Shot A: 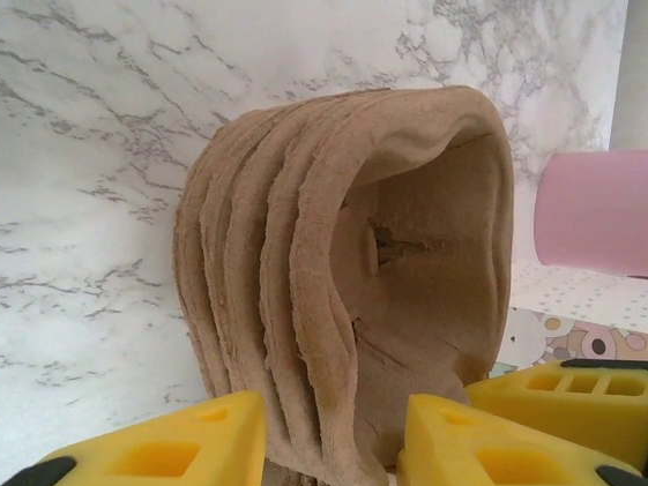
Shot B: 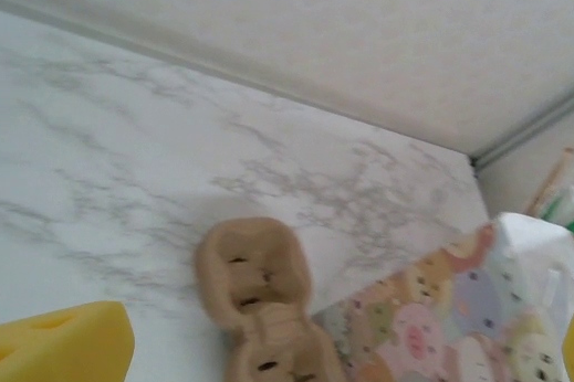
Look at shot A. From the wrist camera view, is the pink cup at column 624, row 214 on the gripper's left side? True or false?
false
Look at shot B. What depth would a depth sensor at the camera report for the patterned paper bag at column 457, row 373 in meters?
Around 0.325 m.
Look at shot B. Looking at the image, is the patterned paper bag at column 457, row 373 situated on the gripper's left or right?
right
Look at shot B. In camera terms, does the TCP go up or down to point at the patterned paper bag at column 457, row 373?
I'd say down.
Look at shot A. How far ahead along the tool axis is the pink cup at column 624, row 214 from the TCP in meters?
Around 0.264 m to go.
